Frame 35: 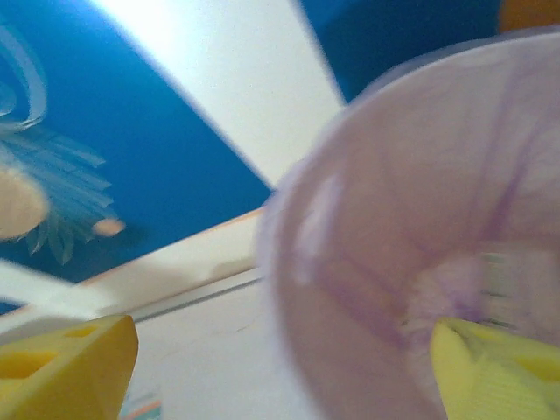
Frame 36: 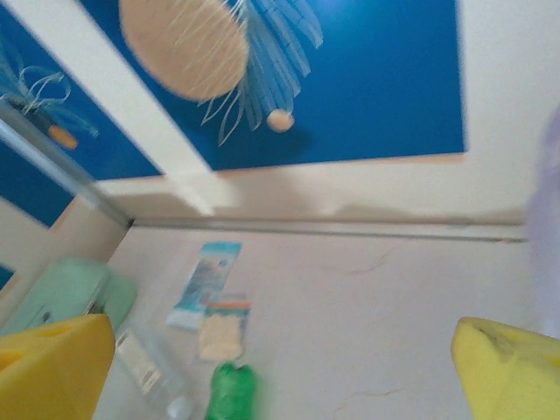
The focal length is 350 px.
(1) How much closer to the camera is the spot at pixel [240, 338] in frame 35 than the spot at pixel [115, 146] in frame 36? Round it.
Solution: 13 centimetres.
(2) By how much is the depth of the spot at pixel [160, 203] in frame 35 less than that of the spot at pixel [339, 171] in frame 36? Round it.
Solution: 8 centimetres.
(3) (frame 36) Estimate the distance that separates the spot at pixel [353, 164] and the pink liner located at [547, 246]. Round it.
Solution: 33 centimetres.
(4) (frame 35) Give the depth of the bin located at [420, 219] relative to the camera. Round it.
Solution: 35 centimetres.
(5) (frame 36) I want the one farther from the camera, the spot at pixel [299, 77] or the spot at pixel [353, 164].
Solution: The spot at pixel [353, 164].
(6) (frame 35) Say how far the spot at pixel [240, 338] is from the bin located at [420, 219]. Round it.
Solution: 34 centimetres.
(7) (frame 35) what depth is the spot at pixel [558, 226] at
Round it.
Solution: 33 centimetres.
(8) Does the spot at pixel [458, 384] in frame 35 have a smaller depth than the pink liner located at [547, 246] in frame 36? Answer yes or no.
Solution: Yes.
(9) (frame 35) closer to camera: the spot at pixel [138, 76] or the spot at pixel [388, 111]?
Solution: The spot at pixel [388, 111].
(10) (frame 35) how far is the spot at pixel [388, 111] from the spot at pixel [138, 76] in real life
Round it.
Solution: 21 centimetres.
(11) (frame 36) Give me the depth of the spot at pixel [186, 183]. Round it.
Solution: 69 centimetres.
